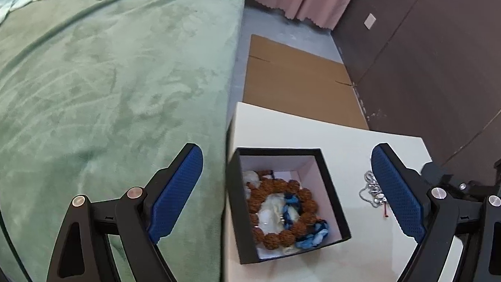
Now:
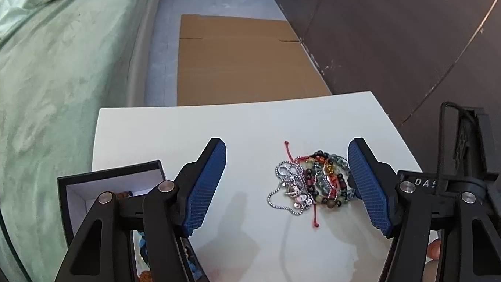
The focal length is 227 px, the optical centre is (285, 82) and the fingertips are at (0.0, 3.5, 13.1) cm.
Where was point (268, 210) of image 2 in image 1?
[359, 200]
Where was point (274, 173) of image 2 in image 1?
[364, 177]
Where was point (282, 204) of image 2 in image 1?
[367, 198]
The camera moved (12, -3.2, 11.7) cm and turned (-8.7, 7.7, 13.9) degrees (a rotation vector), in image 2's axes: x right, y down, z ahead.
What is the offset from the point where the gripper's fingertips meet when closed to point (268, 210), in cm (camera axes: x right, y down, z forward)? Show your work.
Same point in image 1: (359, 200)
Lens distortion: too large to triangulate
Estimated depth ≈ 20.9 cm
Right of the camera ≈ -1.8 cm
Down from the camera ≈ 13.3 cm
Offset = (right, down, depth) - fingertips = (-1.8, 13.3, 20.9) - (0.0, 3.5, 13.1) = (-1.8, 9.8, 7.8) cm
Between the fingers? no
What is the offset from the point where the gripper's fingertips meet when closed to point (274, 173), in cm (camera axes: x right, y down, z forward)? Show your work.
Same point in image 1: (364, 177)
Lens distortion: too large to triangulate
Estimated depth ≈ 24.3 cm
Right of the camera ≈ -1.3 cm
Down from the camera ≈ 10.4 cm
Offset = (right, down, depth) - fingertips = (-1.3, 10.4, 24.3) - (0.0, 3.5, 13.1) = (-1.3, 6.9, 11.2) cm
Between the fingers? no
